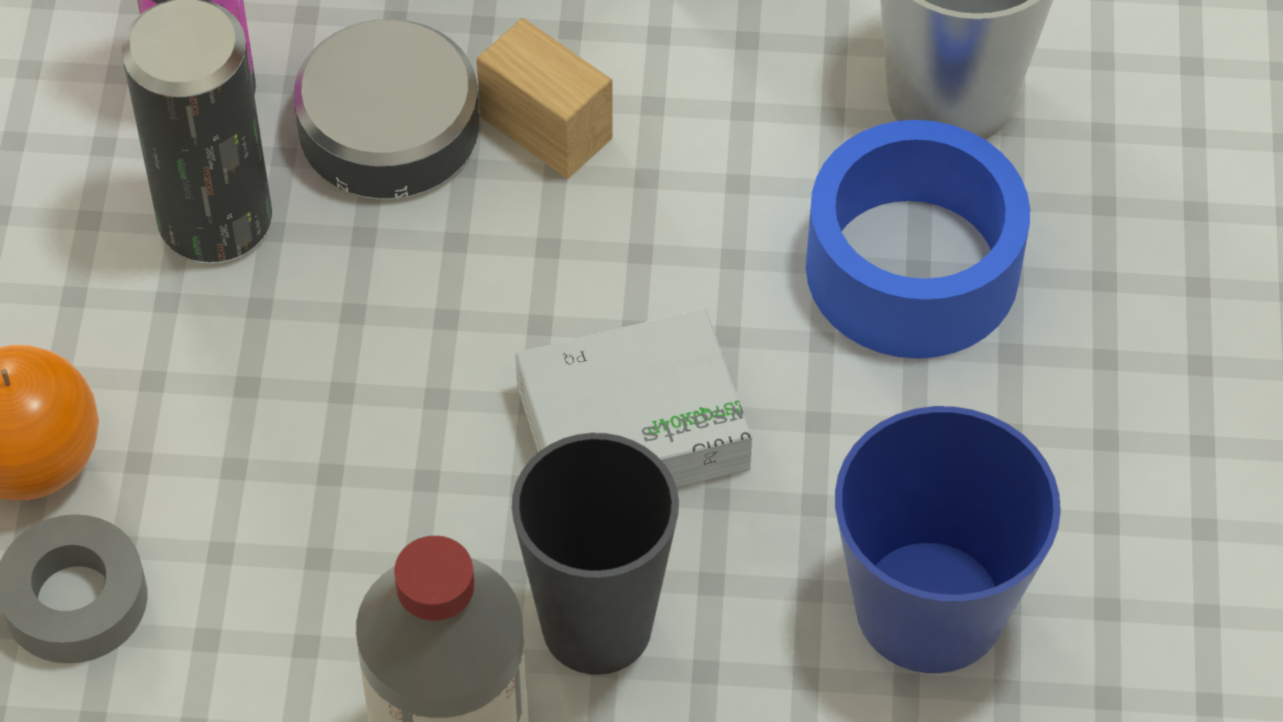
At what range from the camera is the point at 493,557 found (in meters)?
1.411

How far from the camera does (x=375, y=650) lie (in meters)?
1.262

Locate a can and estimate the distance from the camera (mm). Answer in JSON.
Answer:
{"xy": [387, 108], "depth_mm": 1499}

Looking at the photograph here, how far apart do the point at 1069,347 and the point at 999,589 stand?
20.1 centimetres

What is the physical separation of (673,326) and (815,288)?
7.5cm

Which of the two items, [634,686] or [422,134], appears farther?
[422,134]

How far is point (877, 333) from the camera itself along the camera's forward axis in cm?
145.7

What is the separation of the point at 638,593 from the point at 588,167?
11.00 inches

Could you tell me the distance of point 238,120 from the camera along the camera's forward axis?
4.646 feet

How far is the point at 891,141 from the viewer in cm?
147.4

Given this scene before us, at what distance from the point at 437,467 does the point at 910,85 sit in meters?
0.283

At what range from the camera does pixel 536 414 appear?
1.417 metres

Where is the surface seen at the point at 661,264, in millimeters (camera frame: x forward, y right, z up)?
(1495, 9, 44)

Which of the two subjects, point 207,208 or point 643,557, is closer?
point 643,557

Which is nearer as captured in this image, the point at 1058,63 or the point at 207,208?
the point at 207,208

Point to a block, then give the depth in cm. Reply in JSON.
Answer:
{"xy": [545, 97], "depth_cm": 148.8}

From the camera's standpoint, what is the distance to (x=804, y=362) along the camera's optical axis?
146.6 cm

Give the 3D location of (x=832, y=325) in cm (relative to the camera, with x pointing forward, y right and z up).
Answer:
(147.7, 8.7, 1.6)

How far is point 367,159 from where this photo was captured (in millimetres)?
1486
